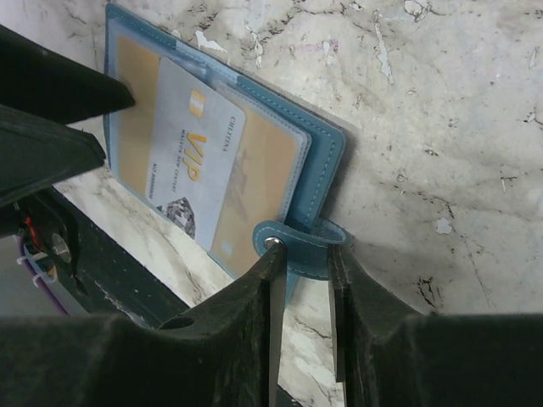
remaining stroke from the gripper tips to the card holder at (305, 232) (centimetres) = 1
